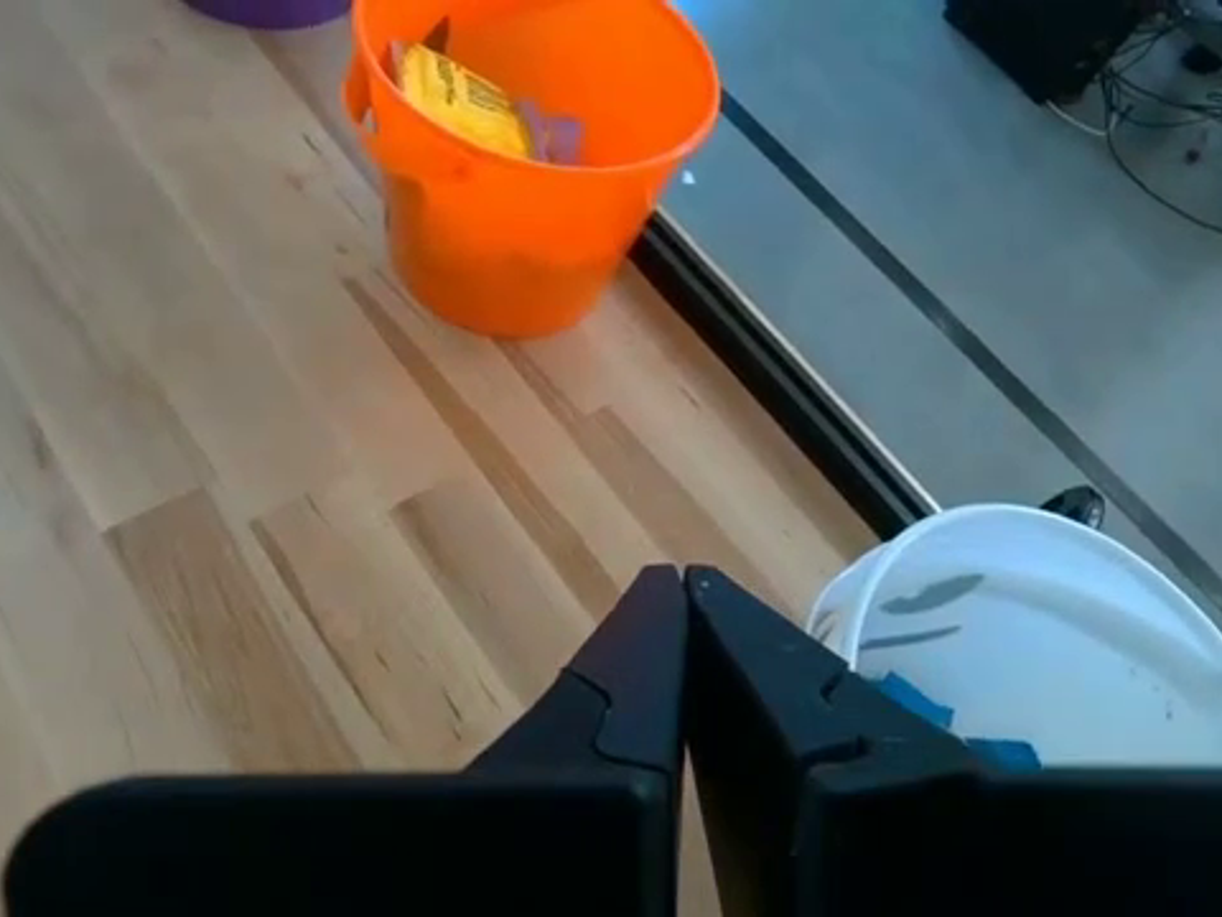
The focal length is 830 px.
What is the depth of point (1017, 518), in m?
0.266
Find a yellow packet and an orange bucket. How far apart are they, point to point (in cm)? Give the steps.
Yellow packet: at (451, 92), depth ≈ 34.7 cm
Orange bucket: at (512, 230), depth ≈ 31.6 cm
Difference in the image plane ≈ 7.3 cm
Depth difference = 34.7 − 31.6 = 3.1 cm
Total distance = √(difference in the image plane² + depth difference²) = √(7.3² + 3.1²) = 7.9 cm
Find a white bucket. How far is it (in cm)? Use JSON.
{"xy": [1039, 632], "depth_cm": 30.0}
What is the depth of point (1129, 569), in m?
0.269
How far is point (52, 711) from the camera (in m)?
0.265
